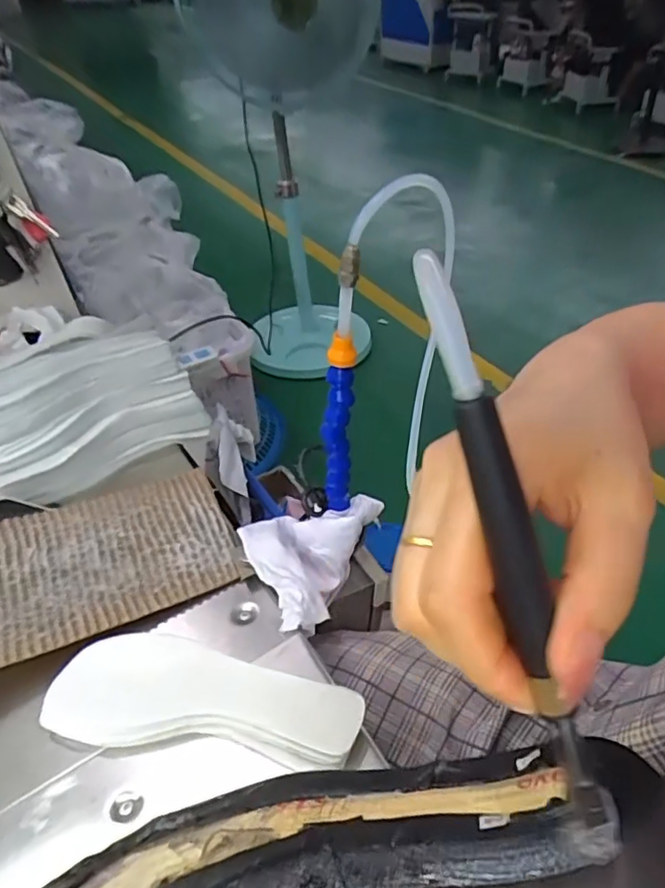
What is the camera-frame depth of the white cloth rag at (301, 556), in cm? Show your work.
Edges: (241, 544), (383, 506)
Physical span parallel to the image plane ≈ 13.3 cm
Span in pixels = √((383 - 241)² + (544 - 506)²) = 147 px
Focal length ≈ 580 px
Depth = focal length × physical span / span in pixels = 580 × 13.3 / 147 = 52.5 cm
